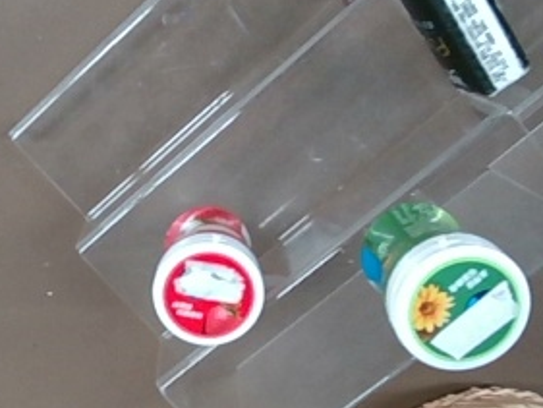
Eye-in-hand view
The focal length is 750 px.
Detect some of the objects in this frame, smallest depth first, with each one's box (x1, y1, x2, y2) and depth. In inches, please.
white round object: [386, 232, 531, 371], 11.7 in
white round object: [153, 230, 265, 346], 14.4 in

